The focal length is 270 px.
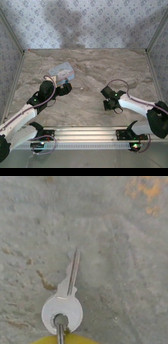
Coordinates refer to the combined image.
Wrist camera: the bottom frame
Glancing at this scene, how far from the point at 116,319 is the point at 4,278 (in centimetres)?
4.6

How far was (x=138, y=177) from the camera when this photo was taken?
0.309ft

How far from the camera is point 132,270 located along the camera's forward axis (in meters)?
0.104

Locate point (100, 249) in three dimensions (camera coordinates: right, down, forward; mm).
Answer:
(6, -4, 100)

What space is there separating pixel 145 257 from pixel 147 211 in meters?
0.017

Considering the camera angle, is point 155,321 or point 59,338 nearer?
point 59,338

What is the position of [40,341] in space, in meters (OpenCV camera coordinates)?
(-0.014, 0.026, 0.086)

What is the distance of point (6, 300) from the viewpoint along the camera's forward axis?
0.336 feet

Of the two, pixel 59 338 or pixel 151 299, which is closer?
pixel 59 338

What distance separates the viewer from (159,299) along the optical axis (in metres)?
0.108

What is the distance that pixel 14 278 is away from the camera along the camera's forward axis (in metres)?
0.100

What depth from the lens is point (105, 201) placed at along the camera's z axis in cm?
9.5

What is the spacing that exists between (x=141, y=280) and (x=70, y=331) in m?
0.034

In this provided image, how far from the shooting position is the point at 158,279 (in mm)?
105

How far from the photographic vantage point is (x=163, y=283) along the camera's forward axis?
10.6 centimetres

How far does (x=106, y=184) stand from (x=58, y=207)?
18mm
